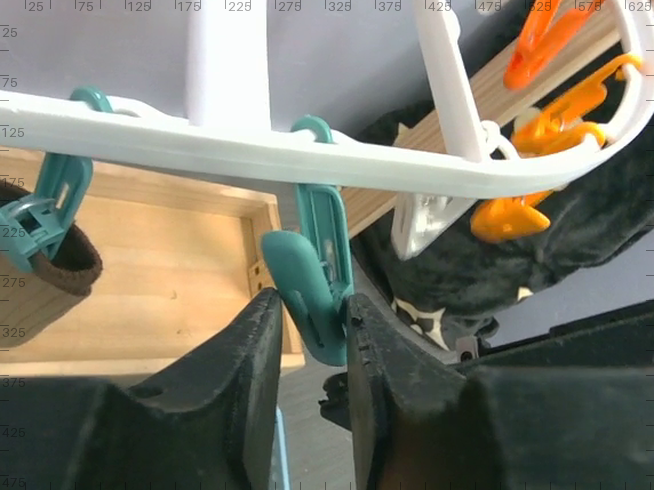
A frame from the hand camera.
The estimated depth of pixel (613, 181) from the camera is 24 inches.
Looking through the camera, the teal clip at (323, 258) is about 6 inches away.
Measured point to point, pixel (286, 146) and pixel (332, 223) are 1 inch apart.
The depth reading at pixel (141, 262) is 22 inches.
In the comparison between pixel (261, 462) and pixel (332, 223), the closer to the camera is pixel (261, 462).
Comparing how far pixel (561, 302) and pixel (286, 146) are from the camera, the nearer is pixel (286, 146).
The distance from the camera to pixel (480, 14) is 28 inches.
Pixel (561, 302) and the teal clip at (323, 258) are 31 inches apart.
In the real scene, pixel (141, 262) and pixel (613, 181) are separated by 23 inches, point to point.
